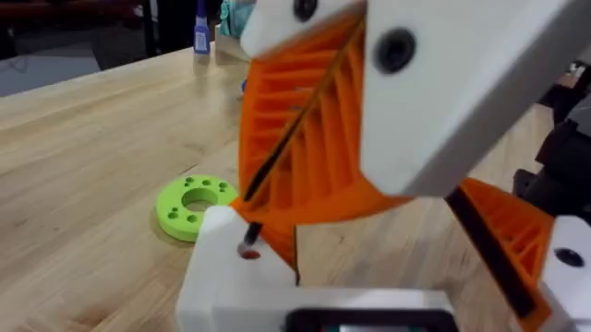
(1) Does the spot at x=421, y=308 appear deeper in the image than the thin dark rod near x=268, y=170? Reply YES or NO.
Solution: NO
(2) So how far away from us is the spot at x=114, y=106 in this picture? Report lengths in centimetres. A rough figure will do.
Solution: about 53 cm
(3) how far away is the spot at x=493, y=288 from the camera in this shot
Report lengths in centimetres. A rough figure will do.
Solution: about 35 cm
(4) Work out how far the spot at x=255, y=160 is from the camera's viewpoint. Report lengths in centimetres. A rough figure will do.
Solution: about 15 cm
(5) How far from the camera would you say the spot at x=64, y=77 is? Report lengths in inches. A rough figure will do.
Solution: about 49 in
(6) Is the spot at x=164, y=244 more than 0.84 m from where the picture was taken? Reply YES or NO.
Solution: NO
